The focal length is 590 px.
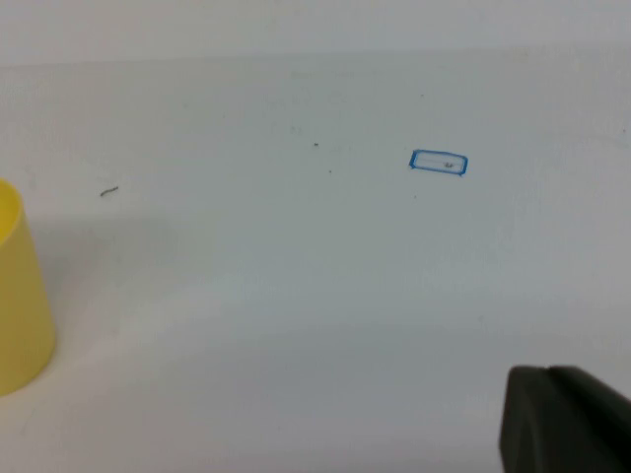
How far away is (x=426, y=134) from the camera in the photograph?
0.409 m

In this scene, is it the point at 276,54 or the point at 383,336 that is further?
the point at 276,54

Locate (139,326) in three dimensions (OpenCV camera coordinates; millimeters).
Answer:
(-83, 41, 297)

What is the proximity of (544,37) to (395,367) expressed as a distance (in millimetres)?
343

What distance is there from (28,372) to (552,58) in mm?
431

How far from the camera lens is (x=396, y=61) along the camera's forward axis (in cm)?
47.7

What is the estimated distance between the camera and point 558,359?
0.923ft

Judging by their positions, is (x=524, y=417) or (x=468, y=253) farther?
(x=468, y=253)

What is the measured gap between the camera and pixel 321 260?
32.6 cm

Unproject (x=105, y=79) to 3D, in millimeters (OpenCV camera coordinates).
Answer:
(-156, -127, 464)

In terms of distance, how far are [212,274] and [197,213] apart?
0.170ft

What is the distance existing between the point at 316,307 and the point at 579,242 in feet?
0.505

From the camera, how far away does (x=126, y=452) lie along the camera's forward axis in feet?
0.818

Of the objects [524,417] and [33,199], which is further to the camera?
[33,199]

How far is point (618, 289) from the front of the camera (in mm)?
311

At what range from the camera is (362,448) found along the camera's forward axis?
0.249 meters

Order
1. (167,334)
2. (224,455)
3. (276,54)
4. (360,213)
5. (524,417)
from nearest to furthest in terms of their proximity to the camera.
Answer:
(524,417) < (224,455) < (167,334) < (360,213) < (276,54)

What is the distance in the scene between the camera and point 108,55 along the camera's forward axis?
0.483 metres

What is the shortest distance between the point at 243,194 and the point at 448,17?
0.239 metres

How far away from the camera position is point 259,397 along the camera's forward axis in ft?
0.876

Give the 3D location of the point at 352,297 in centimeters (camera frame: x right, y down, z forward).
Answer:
(2.3, 2.8, 30.8)

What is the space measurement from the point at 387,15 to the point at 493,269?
250 mm

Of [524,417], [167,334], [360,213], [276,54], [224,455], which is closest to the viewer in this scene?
[524,417]
